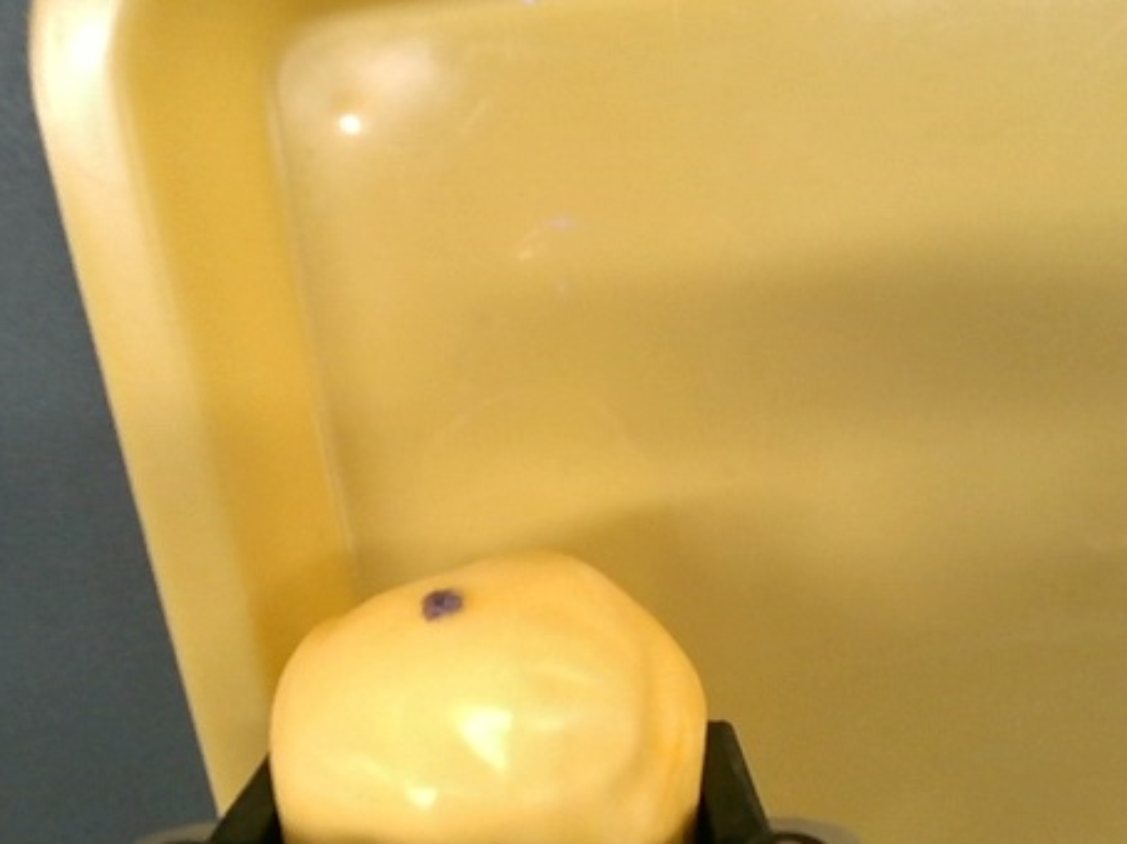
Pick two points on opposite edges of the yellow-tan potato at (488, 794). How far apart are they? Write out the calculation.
Real size ~ 5.7 cm
Endpoints: (274, 794), (698, 794)
Size in pixels = 698 - 274 = 424 px
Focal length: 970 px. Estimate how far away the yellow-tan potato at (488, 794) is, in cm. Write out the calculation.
Depth = focal length * real size / size in pixels = 970 * 5.7 / 424 = 13.0 cm
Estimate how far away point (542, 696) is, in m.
0.12
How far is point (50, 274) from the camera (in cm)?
17.4
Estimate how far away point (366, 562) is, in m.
0.18
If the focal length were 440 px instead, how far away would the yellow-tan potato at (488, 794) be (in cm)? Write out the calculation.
Depth = focal length * real size / size in pixels = 440 * 5.7 / 424 = 5.9 cm
